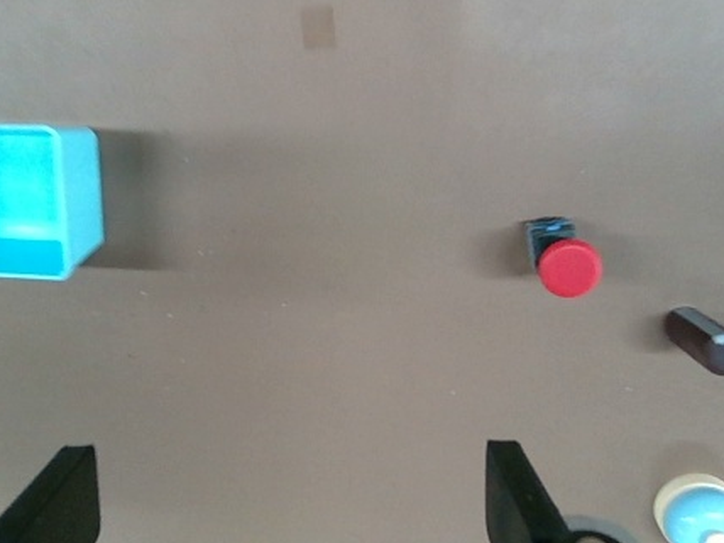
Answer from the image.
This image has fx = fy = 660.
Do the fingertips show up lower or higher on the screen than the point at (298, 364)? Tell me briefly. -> The fingertips are lower in the image.
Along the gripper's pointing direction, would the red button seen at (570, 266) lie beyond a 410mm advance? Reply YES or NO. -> NO
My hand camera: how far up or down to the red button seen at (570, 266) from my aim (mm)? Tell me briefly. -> Just 5mm up.
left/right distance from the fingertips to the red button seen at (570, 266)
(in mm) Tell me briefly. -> 158mm right or so.
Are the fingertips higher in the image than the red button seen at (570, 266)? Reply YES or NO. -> NO.
